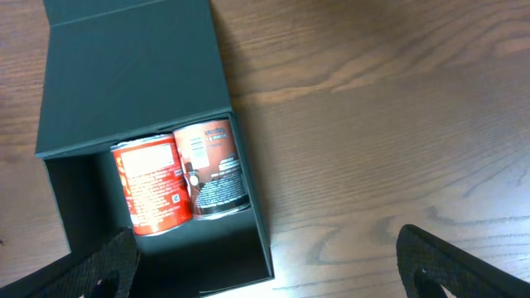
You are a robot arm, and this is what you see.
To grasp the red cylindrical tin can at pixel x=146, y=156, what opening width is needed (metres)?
0.062 metres
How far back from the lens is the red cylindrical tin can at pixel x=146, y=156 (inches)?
11.0 inches
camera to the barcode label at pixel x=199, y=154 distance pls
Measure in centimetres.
27.9 centimetres
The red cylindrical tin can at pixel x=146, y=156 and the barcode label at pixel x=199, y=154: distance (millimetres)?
56 millimetres
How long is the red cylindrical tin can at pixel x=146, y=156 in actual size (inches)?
3.9 inches
